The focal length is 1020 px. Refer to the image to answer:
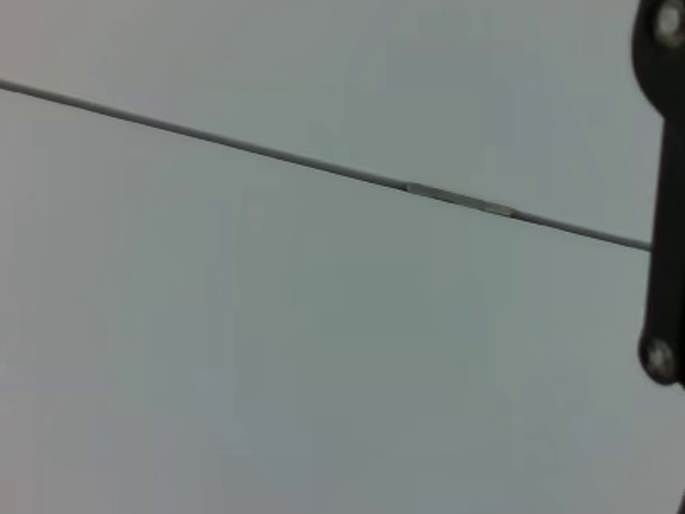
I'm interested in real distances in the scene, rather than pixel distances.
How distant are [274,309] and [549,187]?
0.131 m

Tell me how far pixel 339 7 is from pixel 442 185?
0.298 feet

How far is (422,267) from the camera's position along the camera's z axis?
431 millimetres

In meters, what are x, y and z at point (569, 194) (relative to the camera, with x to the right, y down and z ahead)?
(0.097, -0.027, 0.446)

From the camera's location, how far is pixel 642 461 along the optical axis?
417mm

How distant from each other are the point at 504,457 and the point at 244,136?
17.1cm

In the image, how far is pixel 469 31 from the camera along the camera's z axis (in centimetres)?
45.7

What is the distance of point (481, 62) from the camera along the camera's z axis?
0.455 metres

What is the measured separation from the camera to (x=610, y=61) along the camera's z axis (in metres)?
0.462

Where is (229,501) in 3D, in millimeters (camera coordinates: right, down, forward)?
(-44, 95, 394)

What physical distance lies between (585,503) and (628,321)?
0.258ft

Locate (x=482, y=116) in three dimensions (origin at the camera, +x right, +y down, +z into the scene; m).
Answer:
(0.061, -0.061, 0.449)

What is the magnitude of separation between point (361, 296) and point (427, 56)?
0.366 feet

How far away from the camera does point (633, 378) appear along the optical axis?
1.403 ft

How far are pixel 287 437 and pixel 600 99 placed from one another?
7.93 inches

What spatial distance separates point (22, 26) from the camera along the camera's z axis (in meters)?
0.433

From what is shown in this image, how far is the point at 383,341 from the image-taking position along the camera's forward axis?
420mm

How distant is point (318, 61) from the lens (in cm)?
44.6
